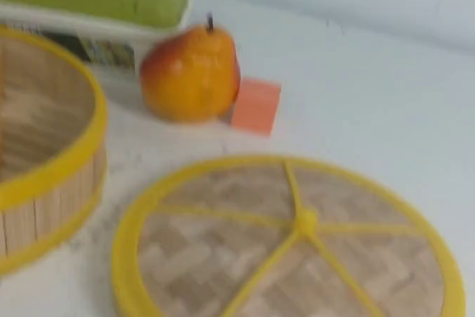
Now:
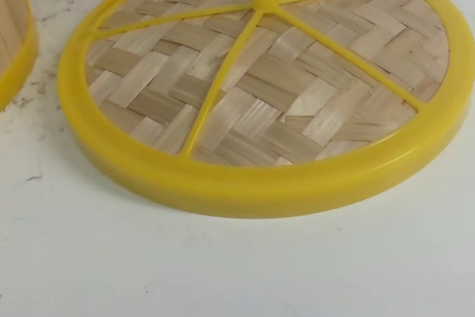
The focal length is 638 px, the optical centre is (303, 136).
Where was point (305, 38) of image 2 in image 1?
[328, 267]
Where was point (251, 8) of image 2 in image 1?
[290, 227]
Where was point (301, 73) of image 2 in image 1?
[316, 297]
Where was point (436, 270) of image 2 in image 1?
out of view
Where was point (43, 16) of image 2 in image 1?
[112, 166]
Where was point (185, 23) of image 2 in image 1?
[231, 220]
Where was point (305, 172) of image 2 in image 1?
out of view
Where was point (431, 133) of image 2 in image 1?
out of view
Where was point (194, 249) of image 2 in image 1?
out of view
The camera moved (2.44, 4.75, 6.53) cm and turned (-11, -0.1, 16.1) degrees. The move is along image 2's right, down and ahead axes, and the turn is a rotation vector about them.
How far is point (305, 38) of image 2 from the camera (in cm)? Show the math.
In image 1: (328, 267)
Lens distortion: small
Without the rotation = (328, 267) rotated by (11, 0.1, -16.1) degrees = (346, 132)
Parallax in y = 132 - 38 = 94 px
Pixels from centre = 132 - 136 = -4 px
Depth = (focal length * move down - pixels from centre * move ahead) / parallax = (638 * 4.75 - (-4) * 6.53) / 94 = (3030.5 - (-26.12)) / 94 = 3056.62 / 94 = 32.5 cm
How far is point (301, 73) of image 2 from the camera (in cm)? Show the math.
In image 1: (316, 297)
Lens distortion: small
Without the rotation = (316, 297) rotated by (11, 0.1, -16.1) degrees = (343, 163)
Parallax in y = 163 - 73 = 90 px
Pixels from centre = 163 - 136 = 27 px
Depth = (focal length * move down - pixels from centre * move ahead) / parallax = (638 * 4.75 - 27 * 6.53) / 90 = (3030.5 - 176.31) / 90 = 2854.19 / 90 = 31.7 cm
